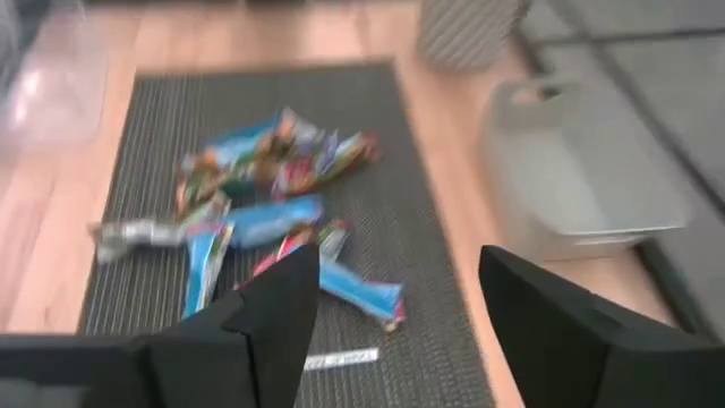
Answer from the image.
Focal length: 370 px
For point (250, 311) versus point (194, 363), closer to the camera is point (194, 363).
From where the picture was taken, point (700, 209) is about 151 centimeters away.
The depth of point (701, 151) is 167 centimeters.
Measured from the camera, point (238, 87) is 50 centimeters away.
The picture puts point (622, 101) at a depth of 182 centimeters.
